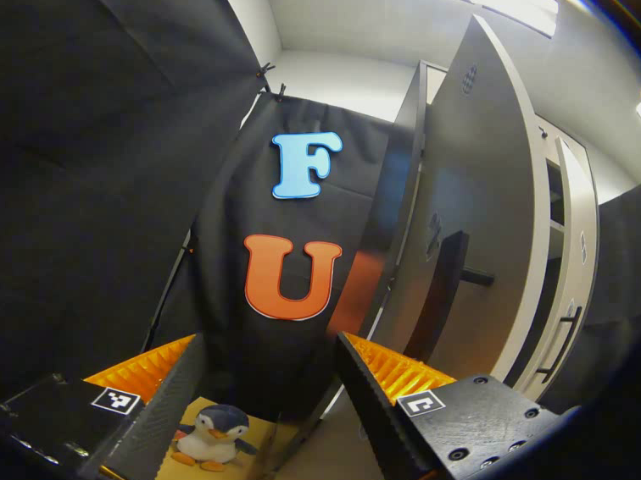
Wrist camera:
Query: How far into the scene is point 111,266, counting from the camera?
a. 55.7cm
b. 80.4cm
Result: a.
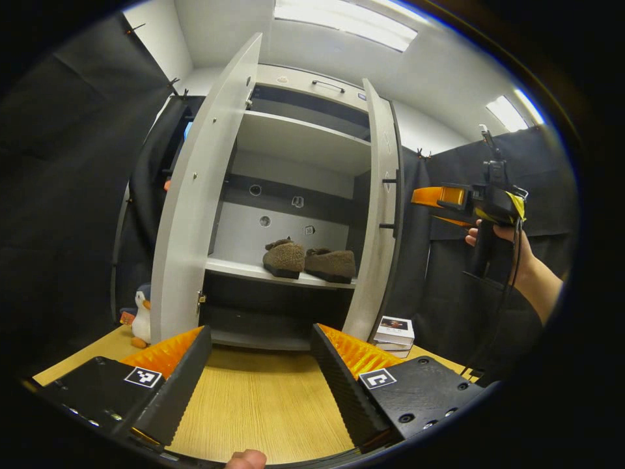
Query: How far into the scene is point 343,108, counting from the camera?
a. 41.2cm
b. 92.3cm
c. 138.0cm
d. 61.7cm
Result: d.
